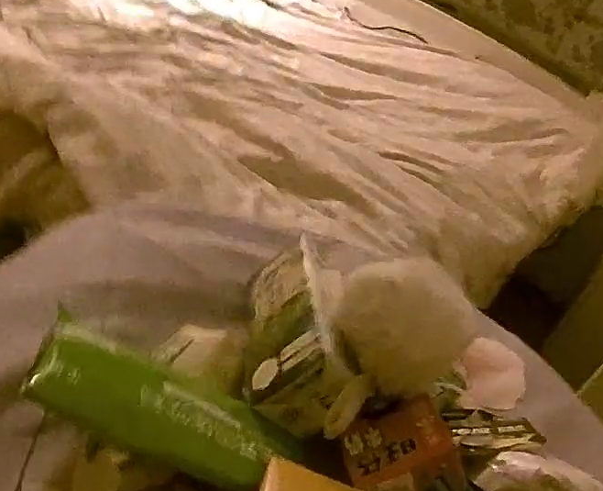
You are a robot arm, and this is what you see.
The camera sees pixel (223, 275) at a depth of 36 cm.
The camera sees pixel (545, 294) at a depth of 190 cm.
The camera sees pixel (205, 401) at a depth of 23 cm.
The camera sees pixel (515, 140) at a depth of 141 cm.
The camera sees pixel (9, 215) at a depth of 67 cm.
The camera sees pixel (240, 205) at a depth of 61 cm.
